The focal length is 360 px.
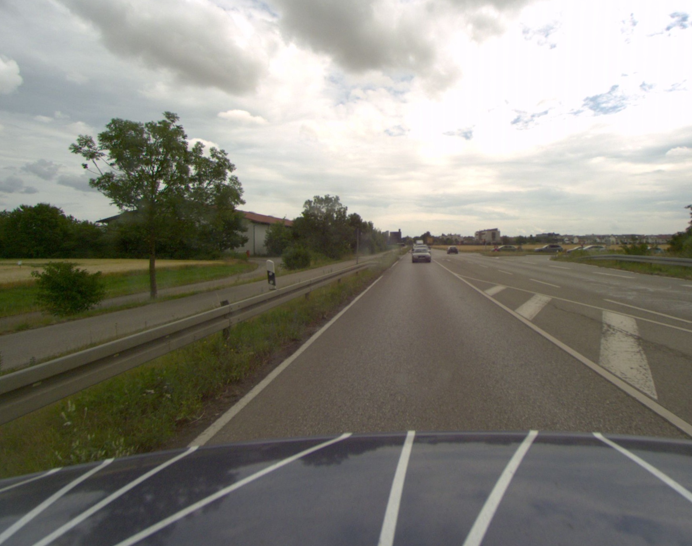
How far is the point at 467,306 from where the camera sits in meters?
9.31

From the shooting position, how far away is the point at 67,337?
9.01 metres

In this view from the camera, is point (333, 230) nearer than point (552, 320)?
No

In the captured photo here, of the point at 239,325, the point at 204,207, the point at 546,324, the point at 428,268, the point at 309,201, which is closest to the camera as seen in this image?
the point at 239,325

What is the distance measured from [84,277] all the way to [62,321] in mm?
1392

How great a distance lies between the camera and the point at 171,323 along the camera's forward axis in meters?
9.99

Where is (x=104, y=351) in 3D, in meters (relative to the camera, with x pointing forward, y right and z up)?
(7.43, -4.12, -1.35)

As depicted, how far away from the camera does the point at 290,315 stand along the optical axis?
8.48 meters

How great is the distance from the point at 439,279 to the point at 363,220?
55.8m

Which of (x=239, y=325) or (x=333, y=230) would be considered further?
(x=333, y=230)

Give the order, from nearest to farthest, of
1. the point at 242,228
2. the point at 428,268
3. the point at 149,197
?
the point at 149,197 < the point at 428,268 < the point at 242,228

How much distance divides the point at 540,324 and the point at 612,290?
6438mm

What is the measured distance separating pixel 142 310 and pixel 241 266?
30.1 meters

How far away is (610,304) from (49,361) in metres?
11.6

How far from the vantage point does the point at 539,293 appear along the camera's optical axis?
1079 centimetres

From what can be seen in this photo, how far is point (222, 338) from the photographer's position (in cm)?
538

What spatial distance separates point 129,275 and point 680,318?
109 ft

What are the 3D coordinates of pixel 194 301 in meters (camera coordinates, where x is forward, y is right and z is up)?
(14.06, -5.09, -0.96)

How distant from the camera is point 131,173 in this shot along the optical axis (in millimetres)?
12741

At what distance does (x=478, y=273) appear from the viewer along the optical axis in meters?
19.3

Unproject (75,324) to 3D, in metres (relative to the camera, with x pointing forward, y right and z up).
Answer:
(10.52, -6.49, -1.24)

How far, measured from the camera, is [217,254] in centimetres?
5039
